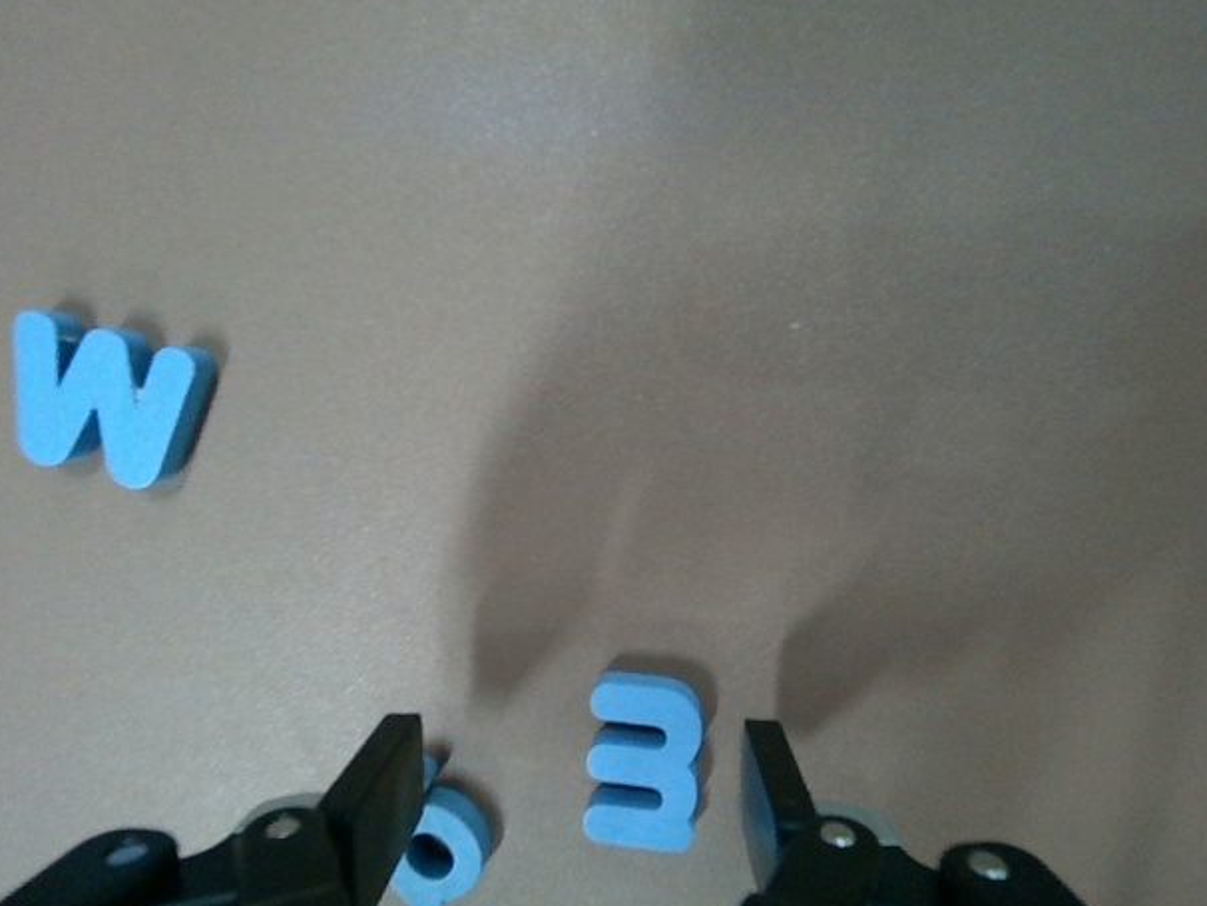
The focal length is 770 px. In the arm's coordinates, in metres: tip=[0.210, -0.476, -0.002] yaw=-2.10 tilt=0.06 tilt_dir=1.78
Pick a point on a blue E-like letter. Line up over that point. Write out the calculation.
Blue E-like letter: pixel (644, 791)
Going straight down, the gripper lands at: (581, 773)
Offset right in the picture ≈ 0.013 m
Offset up in the picture ≈ -0.007 m
Picture right, in the arm's axes = (cos(yaw), sin(yaw)) = (cos(-2.10), sin(-2.10)) = (-0.505, -0.863)
Picture up, in the arm's axes = (-sin(yaw), cos(yaw)) = (0.863, -0.505)
Move = offset right · picture right + offset up · picture up = 0.013 · (-0.505, -0.863) + (-0.007) · (0.863, -0.505) = (-0.013, -0.008) m
New position = tip + move = (0.210, -0.476) + (-0.013, -0.008) = (0.197, -0.484) m
Distance to move = √((-0.013)² + (-0.008)²) = 0.015 m
Lined up to begin with (within 0.02 m)? 0.015 < 0.02, so yes
